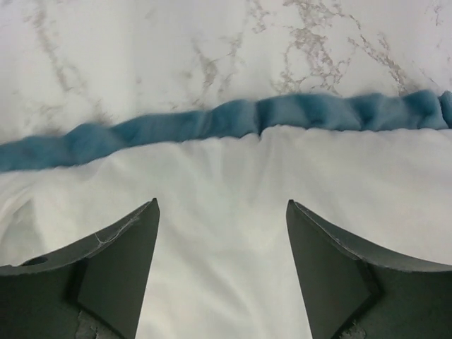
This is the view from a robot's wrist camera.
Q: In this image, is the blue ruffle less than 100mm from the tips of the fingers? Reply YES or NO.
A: NO
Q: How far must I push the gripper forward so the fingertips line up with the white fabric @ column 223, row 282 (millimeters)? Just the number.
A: 11
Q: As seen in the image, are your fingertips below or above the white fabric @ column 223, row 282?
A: above
